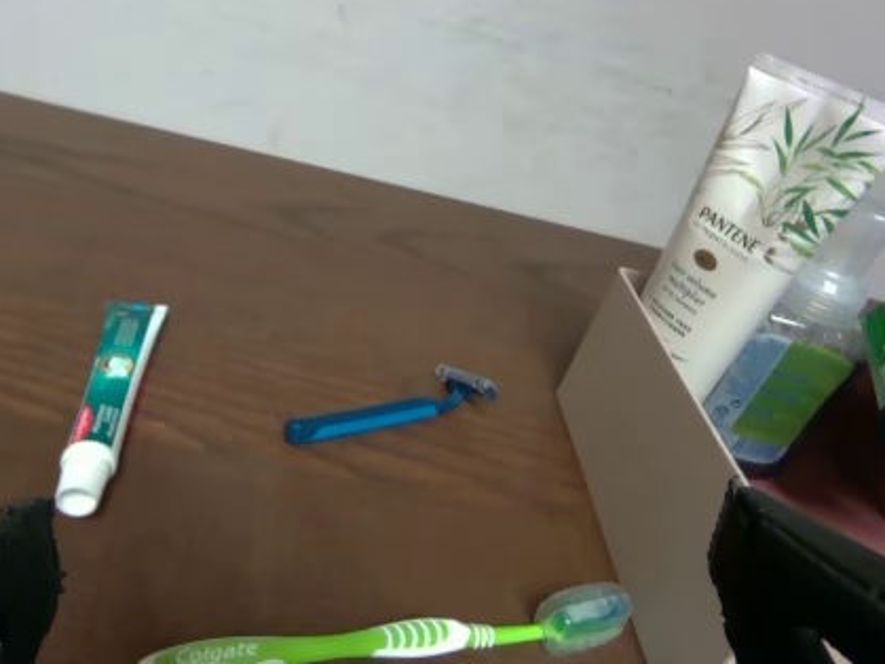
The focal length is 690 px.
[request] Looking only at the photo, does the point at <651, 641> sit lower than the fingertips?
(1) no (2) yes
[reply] (2)
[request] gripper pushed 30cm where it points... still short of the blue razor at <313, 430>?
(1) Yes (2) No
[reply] (2)
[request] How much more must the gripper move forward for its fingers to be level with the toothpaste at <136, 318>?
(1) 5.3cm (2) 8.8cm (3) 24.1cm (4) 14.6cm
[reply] (3)
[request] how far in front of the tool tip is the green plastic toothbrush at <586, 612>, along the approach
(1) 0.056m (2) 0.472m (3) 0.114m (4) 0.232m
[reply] (3)
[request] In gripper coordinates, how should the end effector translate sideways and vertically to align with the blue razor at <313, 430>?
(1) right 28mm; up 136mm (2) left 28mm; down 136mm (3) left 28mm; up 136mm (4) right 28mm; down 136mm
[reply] (2)
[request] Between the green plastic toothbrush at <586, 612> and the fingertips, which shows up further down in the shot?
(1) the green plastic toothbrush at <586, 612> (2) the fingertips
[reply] (1)
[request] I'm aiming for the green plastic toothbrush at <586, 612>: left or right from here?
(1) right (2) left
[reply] (1)
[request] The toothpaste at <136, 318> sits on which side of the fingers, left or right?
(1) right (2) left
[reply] (2)
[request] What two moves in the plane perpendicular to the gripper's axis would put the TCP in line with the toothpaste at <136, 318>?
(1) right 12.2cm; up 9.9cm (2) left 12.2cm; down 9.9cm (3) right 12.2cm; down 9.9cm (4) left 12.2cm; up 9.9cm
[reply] (2)
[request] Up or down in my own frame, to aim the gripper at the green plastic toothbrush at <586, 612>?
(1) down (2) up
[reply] (1)
